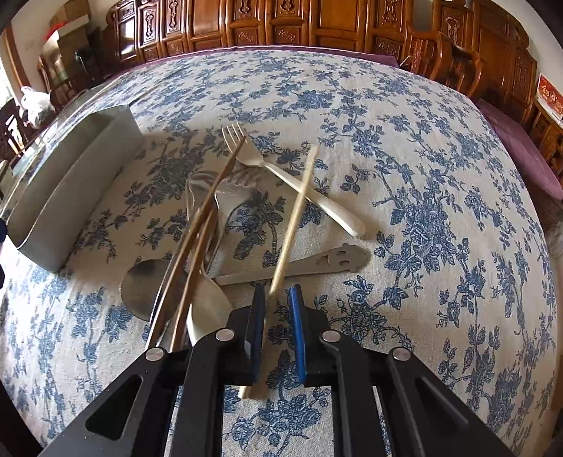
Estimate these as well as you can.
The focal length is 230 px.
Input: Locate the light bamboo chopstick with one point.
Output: [297, 204]
